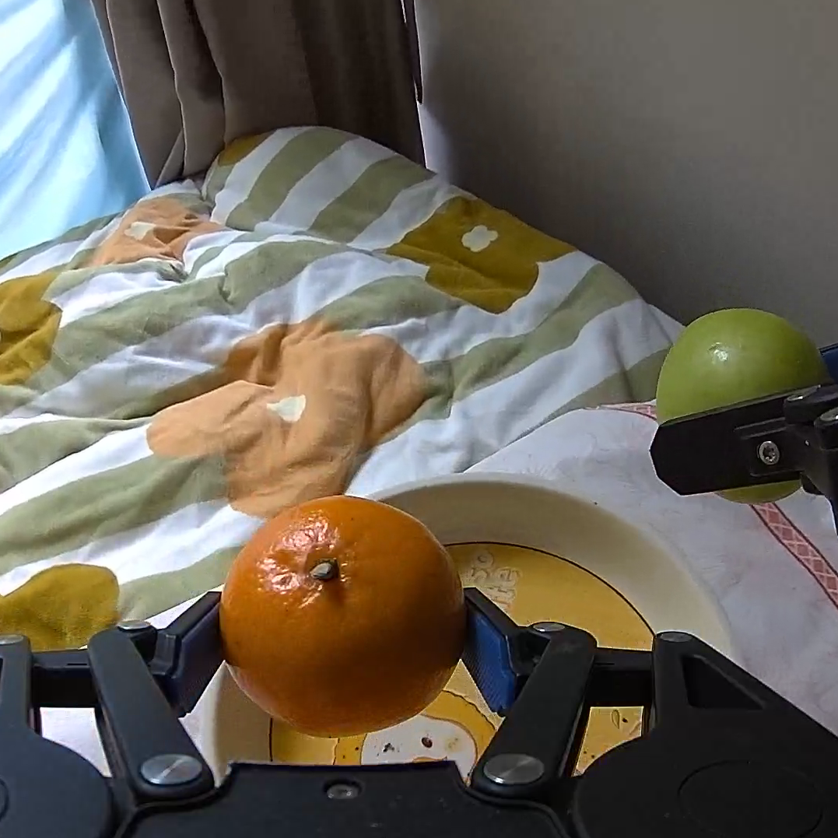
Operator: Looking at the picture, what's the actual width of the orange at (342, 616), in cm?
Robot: 5.5
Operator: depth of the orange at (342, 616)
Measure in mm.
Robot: 115
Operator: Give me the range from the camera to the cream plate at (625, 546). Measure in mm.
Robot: 221
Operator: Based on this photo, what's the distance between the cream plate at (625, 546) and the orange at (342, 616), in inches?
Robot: 6.2
